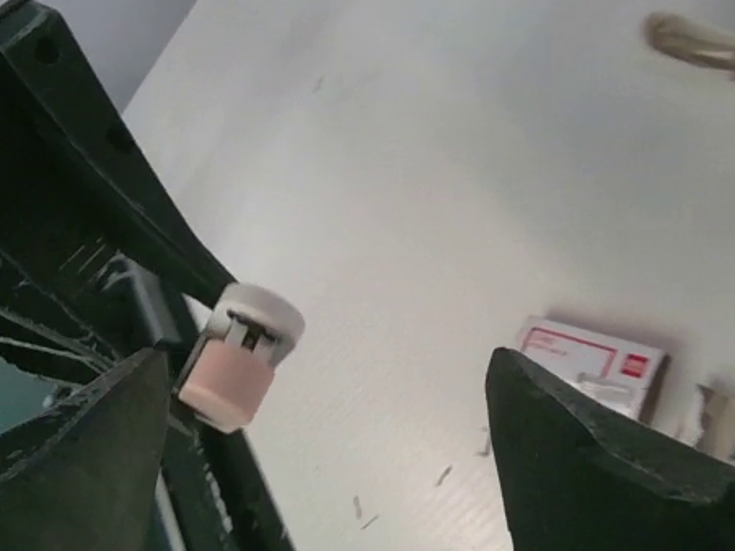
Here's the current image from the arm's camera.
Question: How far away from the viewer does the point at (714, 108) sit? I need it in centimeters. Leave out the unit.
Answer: 33

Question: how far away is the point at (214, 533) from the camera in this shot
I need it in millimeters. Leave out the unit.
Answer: 464

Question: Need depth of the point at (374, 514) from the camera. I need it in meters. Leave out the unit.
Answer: 0.39

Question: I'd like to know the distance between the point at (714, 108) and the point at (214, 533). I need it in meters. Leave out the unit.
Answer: 0.39

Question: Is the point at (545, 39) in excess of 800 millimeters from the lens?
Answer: no

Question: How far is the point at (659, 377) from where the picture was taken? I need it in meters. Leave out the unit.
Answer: 0.30

